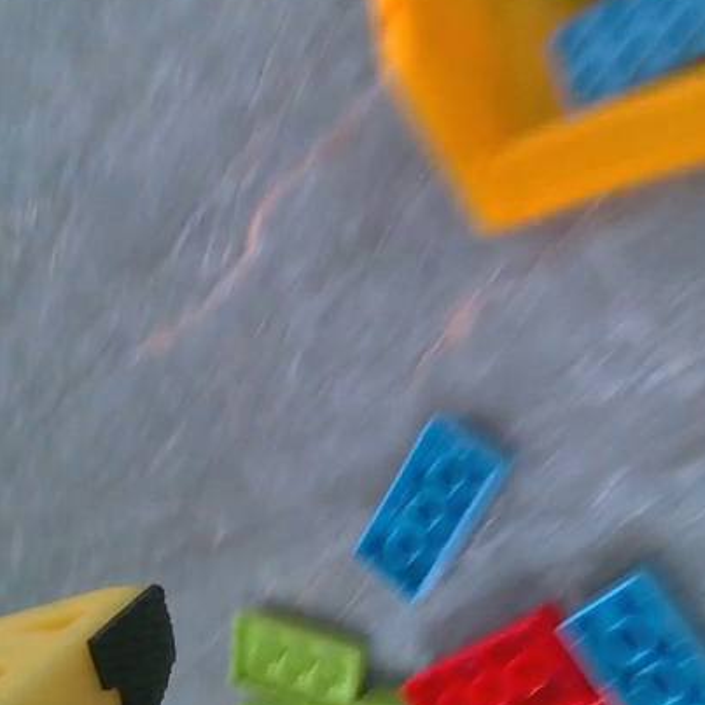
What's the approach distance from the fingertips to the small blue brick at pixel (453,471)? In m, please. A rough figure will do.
0.14 metres
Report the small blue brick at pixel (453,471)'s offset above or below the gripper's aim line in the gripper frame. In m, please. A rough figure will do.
down: 0.07 metres
